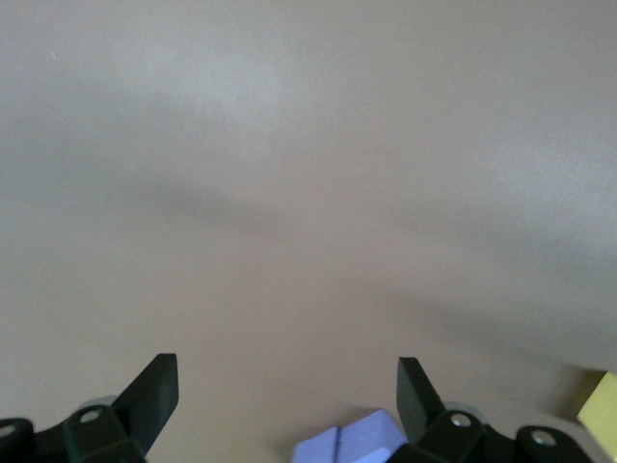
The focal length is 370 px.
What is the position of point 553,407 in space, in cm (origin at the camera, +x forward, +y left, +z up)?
(38.8, -25.4, -18.0)

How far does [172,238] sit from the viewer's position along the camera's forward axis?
0.420 meters

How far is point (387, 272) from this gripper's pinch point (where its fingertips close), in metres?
0.241

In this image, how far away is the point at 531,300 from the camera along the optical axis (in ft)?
1.211

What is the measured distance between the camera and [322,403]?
0.434 meters

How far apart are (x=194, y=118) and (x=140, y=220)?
0.132 m

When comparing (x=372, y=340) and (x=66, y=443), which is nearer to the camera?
(x=66, y=443)

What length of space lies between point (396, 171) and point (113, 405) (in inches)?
12.20

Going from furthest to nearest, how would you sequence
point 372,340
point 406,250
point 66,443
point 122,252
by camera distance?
1. point 122,252
2. point 372,340
3. point 406,250
4. point 66,443

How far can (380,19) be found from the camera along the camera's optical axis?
1.109ft

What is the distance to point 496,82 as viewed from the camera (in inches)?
13.12

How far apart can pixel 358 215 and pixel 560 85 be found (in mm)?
212

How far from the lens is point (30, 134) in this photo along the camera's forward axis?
42.2cm

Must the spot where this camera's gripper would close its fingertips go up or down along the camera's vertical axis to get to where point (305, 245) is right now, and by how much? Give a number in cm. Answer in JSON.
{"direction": "up", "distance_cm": 5.2}

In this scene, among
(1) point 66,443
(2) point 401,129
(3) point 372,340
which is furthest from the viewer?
(3) point 372,340

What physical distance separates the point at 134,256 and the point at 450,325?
0.361 meters

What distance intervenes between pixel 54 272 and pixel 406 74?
18.27 inches

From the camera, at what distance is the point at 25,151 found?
428 millimetres

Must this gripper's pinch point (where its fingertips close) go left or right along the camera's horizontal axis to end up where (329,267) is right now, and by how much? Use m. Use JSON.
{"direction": "right", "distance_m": 0.029}

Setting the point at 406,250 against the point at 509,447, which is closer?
the point at 509,447

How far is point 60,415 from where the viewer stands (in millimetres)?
508

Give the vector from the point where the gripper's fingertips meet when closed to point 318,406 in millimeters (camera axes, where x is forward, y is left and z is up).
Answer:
(271, -19, -138)

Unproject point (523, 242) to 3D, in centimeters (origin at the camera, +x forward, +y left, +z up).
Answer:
(35.9, -20.4, -0.7)

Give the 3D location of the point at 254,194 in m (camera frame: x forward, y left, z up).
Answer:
(0.393, 0.060, 0.043)

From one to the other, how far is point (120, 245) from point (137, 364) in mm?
154

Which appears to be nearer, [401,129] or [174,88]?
[401,129]

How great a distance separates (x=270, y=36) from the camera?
35.6 centimetres
